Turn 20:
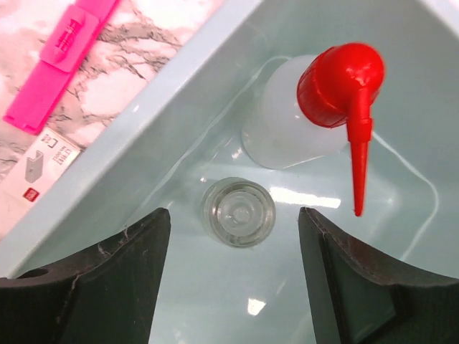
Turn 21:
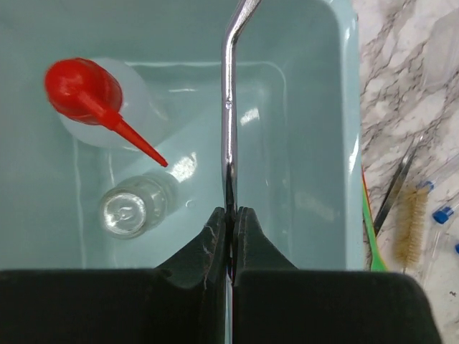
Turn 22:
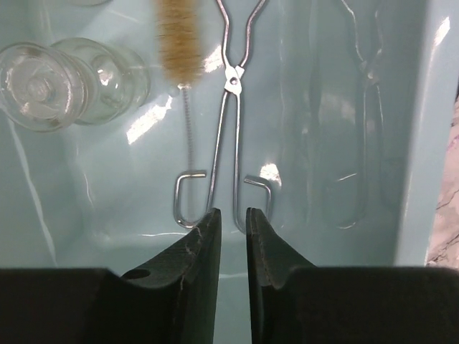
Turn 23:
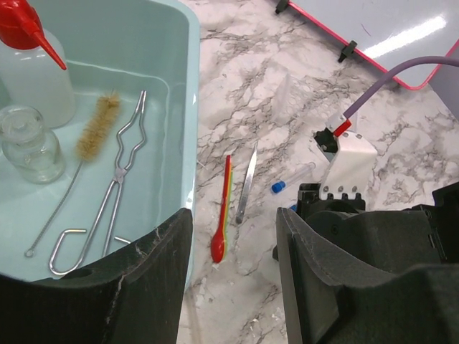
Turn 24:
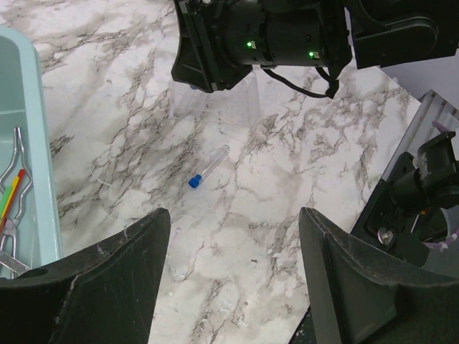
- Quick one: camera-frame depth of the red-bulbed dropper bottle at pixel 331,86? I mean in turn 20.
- It's about 5.0 inches away.
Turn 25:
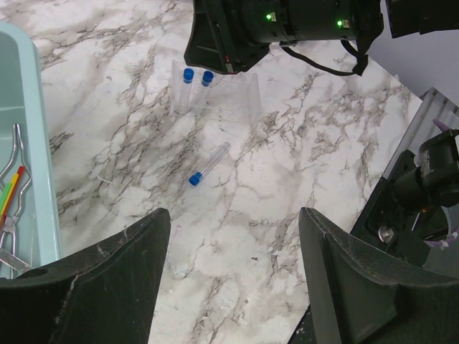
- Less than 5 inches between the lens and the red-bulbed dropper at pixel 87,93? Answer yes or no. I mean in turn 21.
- no
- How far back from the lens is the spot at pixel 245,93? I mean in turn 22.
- I'd say 8.6 inches.
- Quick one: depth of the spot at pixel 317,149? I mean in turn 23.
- 19.1 inches or so.
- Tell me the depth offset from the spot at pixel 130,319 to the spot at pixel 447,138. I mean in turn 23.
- By about 20.9 inches.
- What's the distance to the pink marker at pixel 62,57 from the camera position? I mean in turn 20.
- Roughly 9.7 inches from the viewpoint.
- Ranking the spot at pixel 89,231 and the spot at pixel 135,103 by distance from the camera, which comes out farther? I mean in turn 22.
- The spot at pixel 89,231 is deeper.
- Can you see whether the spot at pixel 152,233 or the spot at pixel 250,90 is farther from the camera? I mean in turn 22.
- The spot at pixel 152,233 is more distant.
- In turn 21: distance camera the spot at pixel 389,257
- Somewhere near 12.9 inches.
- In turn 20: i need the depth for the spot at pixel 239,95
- I'd estimate 9.1 inches.
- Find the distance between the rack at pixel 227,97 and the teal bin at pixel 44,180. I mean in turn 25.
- Around 12.7 inches, point to point.
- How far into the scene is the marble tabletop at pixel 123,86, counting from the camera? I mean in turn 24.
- Around 18.3 inches.
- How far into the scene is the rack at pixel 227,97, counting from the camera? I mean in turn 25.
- Close to 19.7 inches.
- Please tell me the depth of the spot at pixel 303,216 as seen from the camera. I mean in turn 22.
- 9.9 inches, roughly.
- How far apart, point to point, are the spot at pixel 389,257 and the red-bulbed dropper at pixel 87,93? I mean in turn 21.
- Roughly 12.8 inches in a straight line.
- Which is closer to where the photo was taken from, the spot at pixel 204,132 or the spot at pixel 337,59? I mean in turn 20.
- the spot at pixel 337,59
